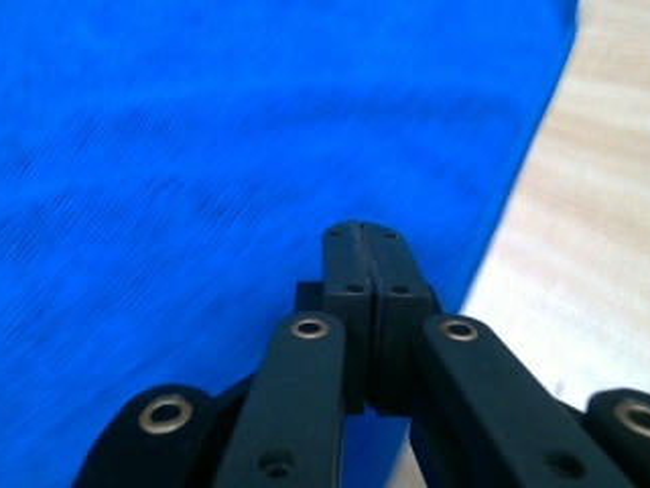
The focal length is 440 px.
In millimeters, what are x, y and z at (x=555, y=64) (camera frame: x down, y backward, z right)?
(-80, -196, 103)

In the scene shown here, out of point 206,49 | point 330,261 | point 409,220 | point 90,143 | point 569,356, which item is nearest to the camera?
point 330,261

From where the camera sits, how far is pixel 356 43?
0.198 meters

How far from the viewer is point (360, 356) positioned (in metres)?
0.078

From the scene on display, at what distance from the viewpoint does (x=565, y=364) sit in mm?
133

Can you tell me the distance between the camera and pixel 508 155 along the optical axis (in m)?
0.172

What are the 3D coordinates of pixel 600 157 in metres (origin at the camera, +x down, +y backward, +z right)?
(-0.034, -0.174, 0.109)

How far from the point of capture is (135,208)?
0.165 metres

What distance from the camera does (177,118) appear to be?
0.589ft

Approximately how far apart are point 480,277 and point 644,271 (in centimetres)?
5.7

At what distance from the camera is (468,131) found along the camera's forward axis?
176 mm

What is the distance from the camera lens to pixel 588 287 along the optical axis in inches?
5.73

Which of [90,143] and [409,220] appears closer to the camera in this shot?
[409,220]

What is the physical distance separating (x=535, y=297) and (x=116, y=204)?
0.153 m

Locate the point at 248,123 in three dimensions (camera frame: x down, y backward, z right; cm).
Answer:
(-4.9, -17.8, -3.1)

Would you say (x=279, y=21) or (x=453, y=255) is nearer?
(x=453, y=255)

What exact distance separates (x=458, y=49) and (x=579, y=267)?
109 mm

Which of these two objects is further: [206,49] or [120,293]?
[206,49]

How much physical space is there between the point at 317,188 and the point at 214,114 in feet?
0.179

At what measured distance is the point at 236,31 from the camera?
0.664ft

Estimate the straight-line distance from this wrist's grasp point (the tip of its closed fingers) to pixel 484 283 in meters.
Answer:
0.054

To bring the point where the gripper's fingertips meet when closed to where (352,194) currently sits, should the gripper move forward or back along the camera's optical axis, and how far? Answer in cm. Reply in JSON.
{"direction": "forward", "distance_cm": 5.2}

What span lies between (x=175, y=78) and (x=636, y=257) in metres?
0.193

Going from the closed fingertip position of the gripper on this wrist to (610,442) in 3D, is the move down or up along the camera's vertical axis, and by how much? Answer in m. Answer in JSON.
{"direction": "down", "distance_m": 0.017}

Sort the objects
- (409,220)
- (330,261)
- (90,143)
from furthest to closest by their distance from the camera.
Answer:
(90,143) > (409,220) > (330,261)

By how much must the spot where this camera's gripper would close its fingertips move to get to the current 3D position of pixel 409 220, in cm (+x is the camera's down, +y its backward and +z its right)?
(-1.5, -4.5, 2.2)

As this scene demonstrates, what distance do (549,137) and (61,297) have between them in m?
0.192
